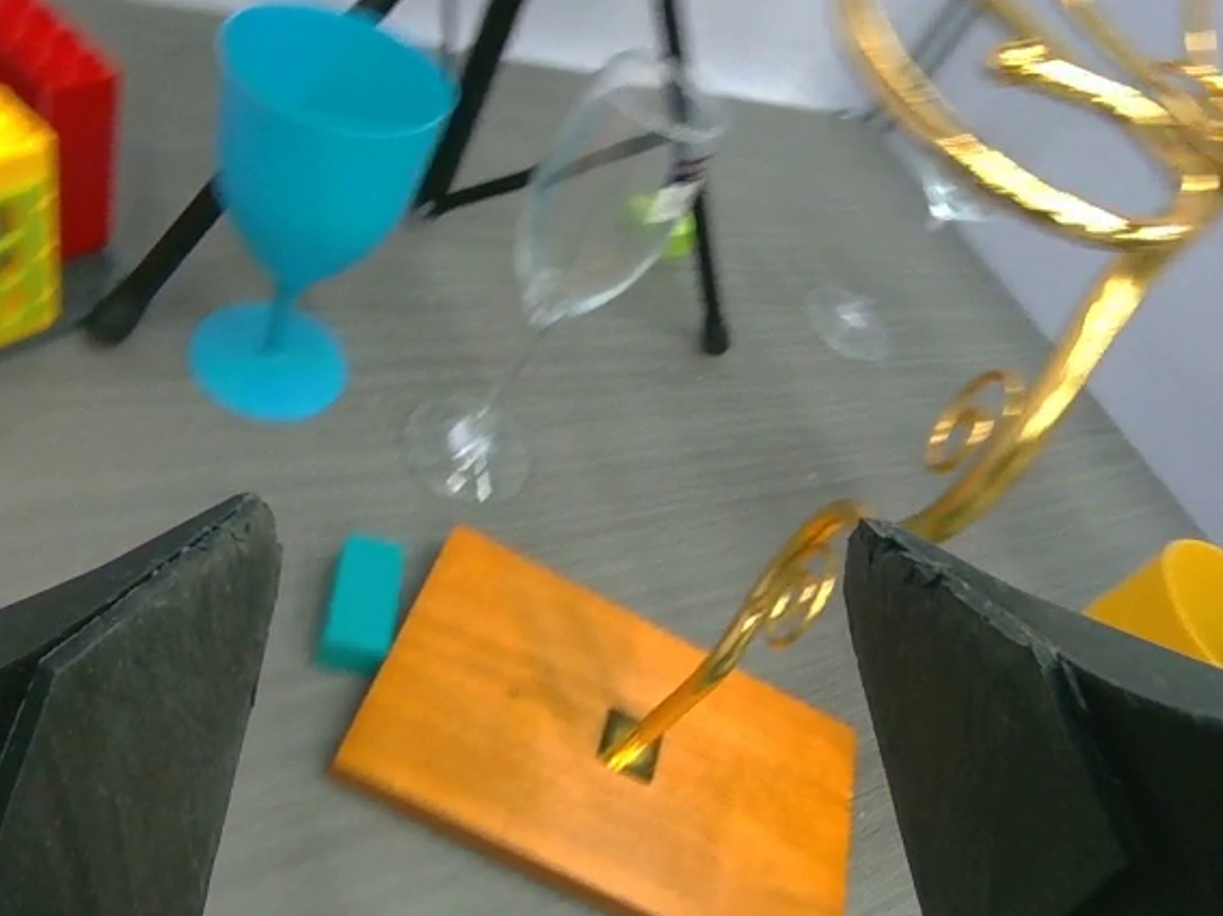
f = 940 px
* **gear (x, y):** gear not visible
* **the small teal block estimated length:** 0.055 meters
